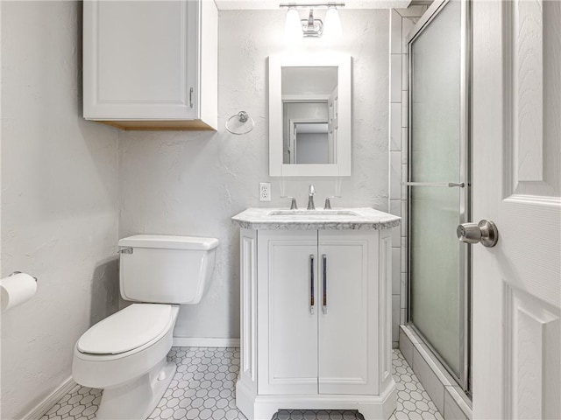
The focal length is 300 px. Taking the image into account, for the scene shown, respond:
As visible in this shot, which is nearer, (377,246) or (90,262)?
(377,246)

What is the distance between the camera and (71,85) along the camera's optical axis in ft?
4.85

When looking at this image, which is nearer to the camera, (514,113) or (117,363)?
(514,113)

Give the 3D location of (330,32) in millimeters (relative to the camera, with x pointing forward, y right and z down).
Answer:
(1741, 290, -1039)

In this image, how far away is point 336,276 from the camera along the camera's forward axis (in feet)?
4.20

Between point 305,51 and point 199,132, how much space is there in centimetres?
82

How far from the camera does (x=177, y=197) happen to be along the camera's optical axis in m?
1.86

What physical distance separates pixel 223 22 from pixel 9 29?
1.06m

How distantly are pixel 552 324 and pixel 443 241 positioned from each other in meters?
1.05

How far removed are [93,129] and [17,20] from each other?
1.76 ft

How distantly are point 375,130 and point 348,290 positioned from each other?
1.04m

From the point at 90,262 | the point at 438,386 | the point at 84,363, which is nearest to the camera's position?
the point at 84,363

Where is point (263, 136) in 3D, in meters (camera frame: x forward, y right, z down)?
(1.84, -0.11, -0.45)

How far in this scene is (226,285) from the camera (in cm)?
189

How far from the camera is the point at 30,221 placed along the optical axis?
1.27 m

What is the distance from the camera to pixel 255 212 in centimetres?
167

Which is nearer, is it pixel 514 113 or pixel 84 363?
pixel 514 113

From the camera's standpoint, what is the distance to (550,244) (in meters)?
0.44

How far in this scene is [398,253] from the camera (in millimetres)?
1830

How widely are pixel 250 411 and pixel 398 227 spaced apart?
1.28 metres

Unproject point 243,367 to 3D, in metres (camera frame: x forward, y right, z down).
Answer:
(1.37, -0.17, 0.72)

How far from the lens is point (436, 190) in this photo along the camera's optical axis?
4.83 feet

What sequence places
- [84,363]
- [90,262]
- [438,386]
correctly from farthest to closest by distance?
[90,262]
[438,386]
[84,363]
